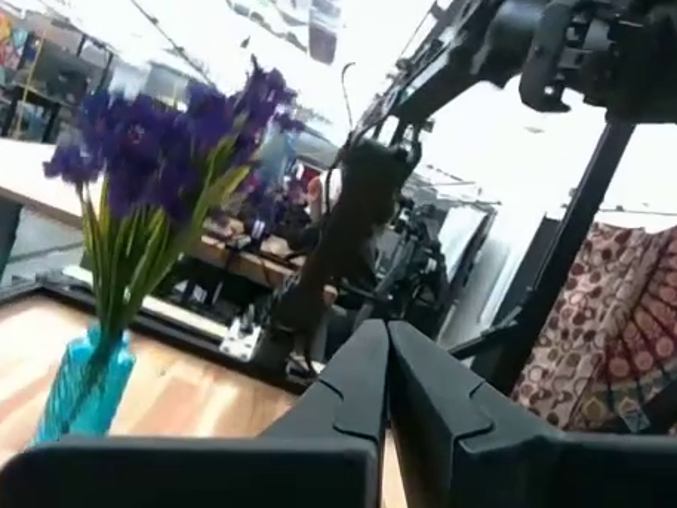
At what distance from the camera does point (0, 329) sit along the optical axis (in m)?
0.59

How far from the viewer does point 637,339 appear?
263.3cm

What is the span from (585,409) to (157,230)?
304.2 centimetres

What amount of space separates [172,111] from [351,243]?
1.292ft

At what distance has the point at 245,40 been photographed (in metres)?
5.01

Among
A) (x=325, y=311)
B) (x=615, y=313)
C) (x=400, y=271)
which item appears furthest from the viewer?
(x=615, y=313)

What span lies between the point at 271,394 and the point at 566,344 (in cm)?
316.0

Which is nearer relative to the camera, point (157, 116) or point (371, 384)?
point (371, 384)

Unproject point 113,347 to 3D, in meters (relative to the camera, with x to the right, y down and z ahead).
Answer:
(-0.183, 0.076, 0.392)

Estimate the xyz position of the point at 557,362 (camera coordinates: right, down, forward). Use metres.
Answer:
(1.553, 0.766, 3.345)

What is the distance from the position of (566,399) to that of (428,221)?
1895 mm

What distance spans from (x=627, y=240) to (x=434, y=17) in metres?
1.95

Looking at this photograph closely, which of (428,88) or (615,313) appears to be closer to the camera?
(428,88)

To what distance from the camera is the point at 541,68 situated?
0.858ft

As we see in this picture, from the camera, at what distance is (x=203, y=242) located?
5.759 feet

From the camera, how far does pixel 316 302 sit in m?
0.75

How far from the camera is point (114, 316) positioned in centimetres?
38.4

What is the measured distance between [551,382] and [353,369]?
364.4 centimetres

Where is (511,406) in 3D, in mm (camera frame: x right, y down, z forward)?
(24, 21, 67)

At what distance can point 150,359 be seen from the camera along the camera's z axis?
2.236 ft

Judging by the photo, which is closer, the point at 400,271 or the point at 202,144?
the point at 202,144

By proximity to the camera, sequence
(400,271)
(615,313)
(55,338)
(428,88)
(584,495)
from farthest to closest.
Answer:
(615,313), (400,271), (55,338), (428,88), (584,495)

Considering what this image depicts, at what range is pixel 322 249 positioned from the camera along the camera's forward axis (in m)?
0.71
